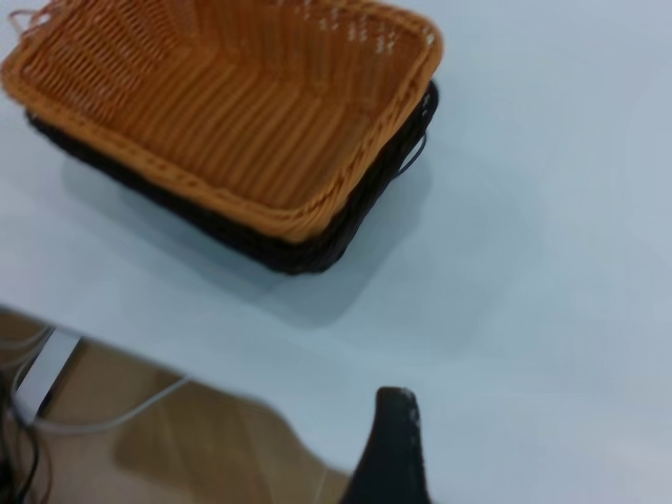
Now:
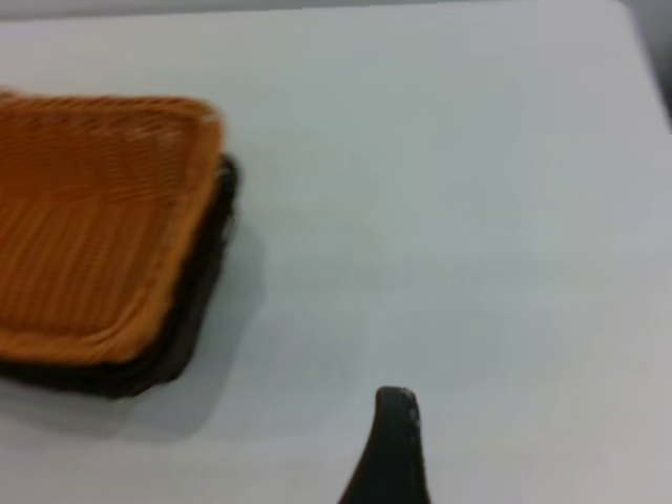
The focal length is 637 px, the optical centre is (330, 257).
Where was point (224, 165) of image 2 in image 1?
[428, 89]
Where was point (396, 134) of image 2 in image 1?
[599, 104]
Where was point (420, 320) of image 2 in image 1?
[563, 295]
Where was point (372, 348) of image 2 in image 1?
[507, 305]
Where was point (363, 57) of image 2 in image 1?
[590, 14]
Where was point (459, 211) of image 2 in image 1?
[639, 202]
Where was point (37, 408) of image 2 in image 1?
[196, 256]
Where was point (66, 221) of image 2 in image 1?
[266, 98]
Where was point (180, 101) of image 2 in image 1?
[410, 14]
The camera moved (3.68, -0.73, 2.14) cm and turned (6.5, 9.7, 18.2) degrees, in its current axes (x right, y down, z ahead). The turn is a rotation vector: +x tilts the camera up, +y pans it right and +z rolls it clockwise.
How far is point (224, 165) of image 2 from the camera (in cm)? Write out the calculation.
Match in image 1: (428, 89)
Lens distortion: small
Corrected for the turn = (428, 89) rotated by (-6.5, -9.7, -18.2) degrees = (276, 159)
Disparity in x = 276 - 224 = 52 px
Pixels from centre = 276 - 330 = -54 px
Depth = (focal length * move right - pixels from centre * move ahead) / disparity = (637 * 3.68 - (-54) * 2.14) / 52 = (2344.16 - (-115.56)) / 52 = 2459.72 / 52 = 47.3 cm
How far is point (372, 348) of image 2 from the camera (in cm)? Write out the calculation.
Match in image 1: (507, 305)
Lens distortion: small
Corrected for the turn = (507, 305) rotated by (-6.5, -9.7, -18.2) degrees = (415, 335)
Disparity in x = 415 - 372 = 43 px
Pixels from centre = 415 - 330 = 85 px
Depth = (focal length * move right - pixels from centre * move ahead) / disparity = (637 * 3.68 - 85 * 2.14) / 43 = (2344.16 - 181.9) / 43 = 2162.26 / 43 = 50.3 cm
